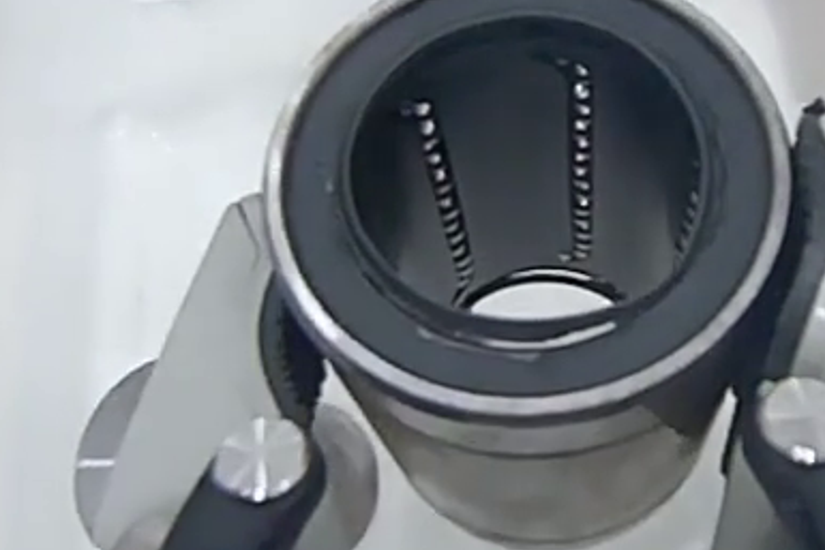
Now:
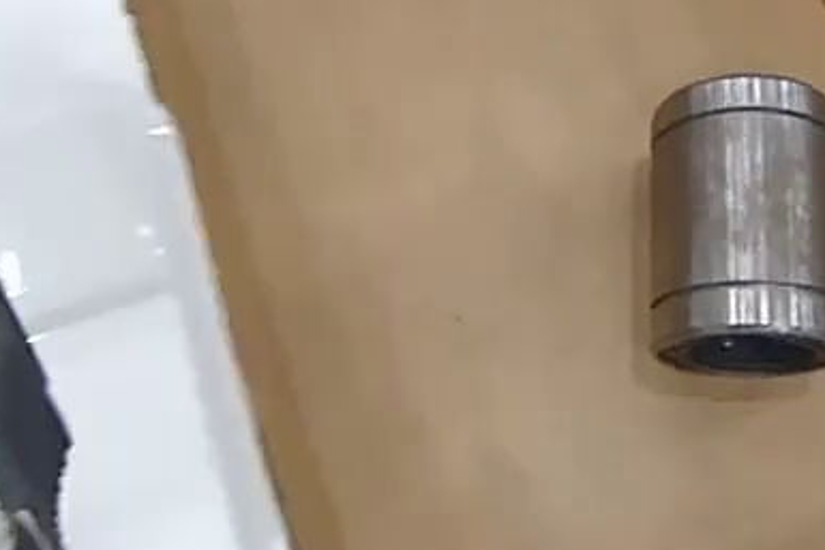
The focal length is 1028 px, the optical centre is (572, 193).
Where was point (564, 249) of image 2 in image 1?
out of view
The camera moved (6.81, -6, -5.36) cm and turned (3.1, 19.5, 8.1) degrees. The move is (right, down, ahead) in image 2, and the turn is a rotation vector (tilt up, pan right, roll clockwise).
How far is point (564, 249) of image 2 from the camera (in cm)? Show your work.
Same point in image 1: out of view, so can't triangulate
Depth ≈ 30.3 cm
